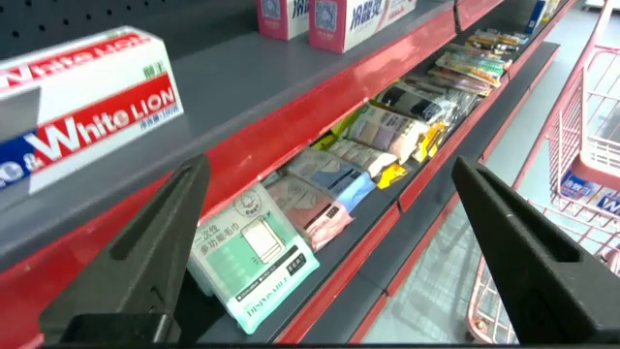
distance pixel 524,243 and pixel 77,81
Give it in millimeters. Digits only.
224
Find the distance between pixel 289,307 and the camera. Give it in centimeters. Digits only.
56.4
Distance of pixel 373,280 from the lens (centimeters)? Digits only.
103.0
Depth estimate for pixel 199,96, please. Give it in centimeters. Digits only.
26.3
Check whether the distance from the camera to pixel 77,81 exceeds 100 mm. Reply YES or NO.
YES
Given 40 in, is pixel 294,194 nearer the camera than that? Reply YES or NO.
YES
